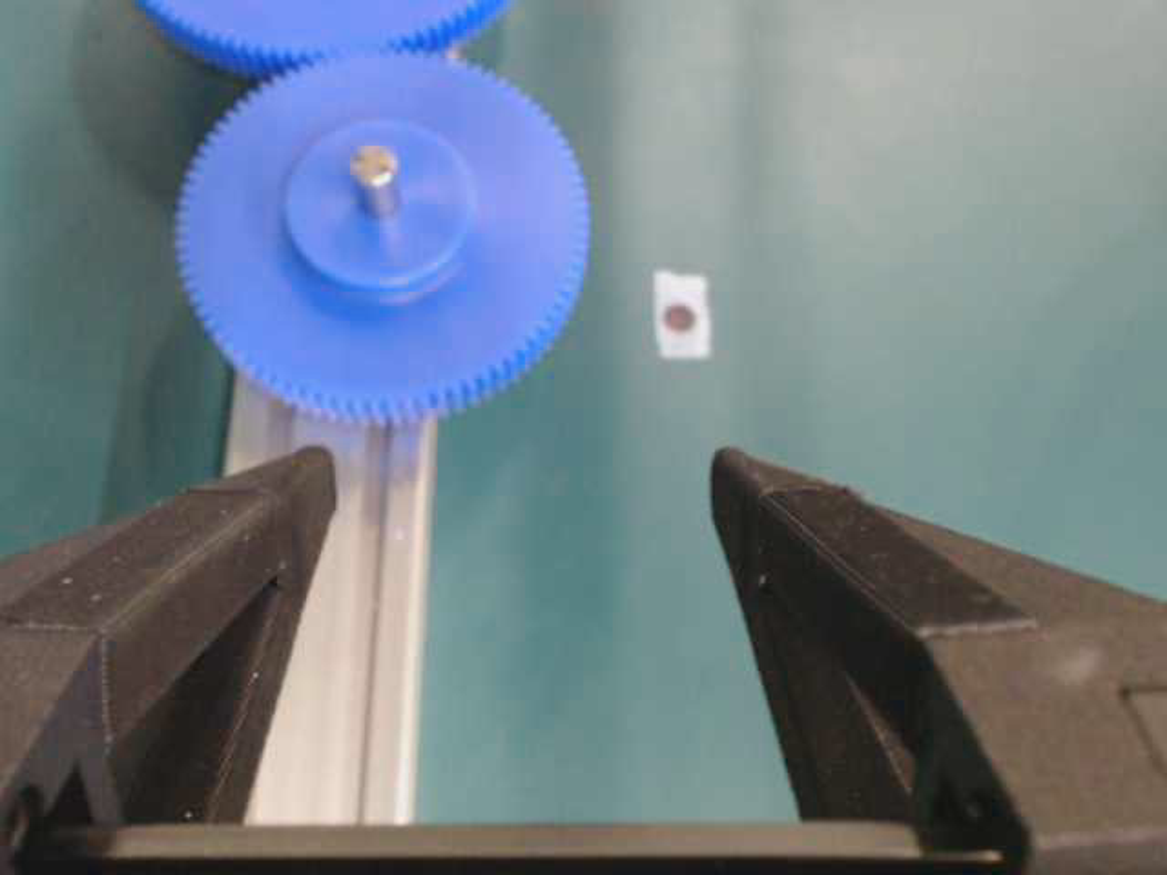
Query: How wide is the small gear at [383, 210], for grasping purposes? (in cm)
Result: 12 centimetres
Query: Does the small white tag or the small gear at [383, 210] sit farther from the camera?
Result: The small white tag
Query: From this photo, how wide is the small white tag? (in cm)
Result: 2 centimetres
